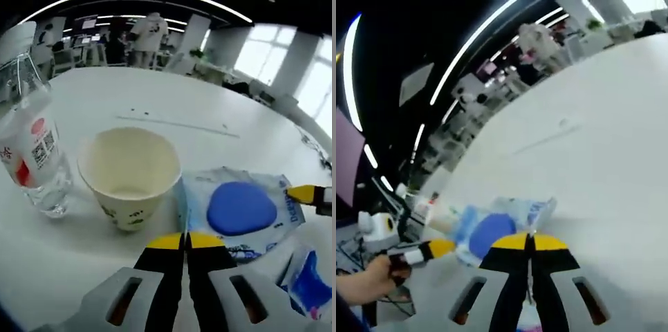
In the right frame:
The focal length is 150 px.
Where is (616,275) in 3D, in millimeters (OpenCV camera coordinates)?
(84, 88, 63)

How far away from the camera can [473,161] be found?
60.6cm

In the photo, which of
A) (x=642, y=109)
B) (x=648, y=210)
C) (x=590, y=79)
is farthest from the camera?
(x=590, y=79)

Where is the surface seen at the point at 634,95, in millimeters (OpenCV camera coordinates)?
(219, -128, 151)

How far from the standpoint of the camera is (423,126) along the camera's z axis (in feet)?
15.308

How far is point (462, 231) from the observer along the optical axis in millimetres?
253

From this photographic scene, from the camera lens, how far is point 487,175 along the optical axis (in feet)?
1.278

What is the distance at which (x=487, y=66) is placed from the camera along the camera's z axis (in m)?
2.849

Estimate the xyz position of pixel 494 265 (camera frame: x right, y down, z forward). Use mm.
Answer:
(-7, 55, 69)

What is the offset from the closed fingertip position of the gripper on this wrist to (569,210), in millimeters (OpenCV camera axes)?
(39, -8, 21)

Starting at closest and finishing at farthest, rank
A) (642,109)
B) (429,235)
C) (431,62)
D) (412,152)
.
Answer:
(642,109) < (429,235) < (431,62) < (412,152)

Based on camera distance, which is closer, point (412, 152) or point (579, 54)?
point (579, 54)

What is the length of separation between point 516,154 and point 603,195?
23.1 centimetres

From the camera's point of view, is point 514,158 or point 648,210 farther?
point 514,158

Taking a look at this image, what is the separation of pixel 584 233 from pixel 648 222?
0.064 metres

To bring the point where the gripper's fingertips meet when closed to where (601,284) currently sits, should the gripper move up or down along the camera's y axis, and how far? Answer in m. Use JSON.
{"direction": "down", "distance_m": 0.039}

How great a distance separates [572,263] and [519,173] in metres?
0.216

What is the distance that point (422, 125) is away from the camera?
4652 millimetres

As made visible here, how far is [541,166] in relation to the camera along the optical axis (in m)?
0.237

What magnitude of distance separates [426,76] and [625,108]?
149.12 inches

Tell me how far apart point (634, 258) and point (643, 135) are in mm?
142

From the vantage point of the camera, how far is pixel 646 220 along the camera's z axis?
70mm

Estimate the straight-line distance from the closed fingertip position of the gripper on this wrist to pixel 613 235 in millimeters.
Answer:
68

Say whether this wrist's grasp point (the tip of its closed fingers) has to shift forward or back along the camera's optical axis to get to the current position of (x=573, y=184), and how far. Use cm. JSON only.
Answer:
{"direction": "forward", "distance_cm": 3.9}

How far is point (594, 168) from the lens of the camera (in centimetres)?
14.9

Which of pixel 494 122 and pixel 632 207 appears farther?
pixel 494 122

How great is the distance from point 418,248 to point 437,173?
80.45 inches
